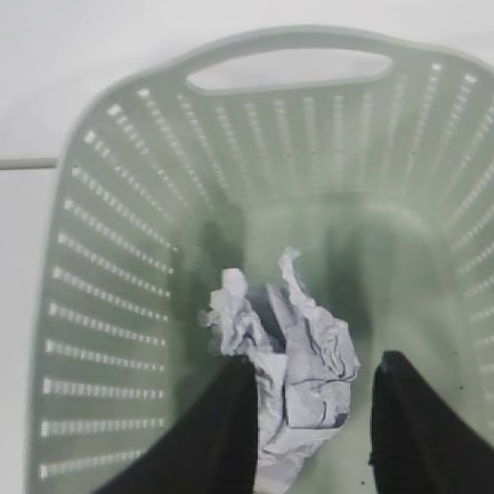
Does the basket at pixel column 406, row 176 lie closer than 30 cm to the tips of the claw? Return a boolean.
True
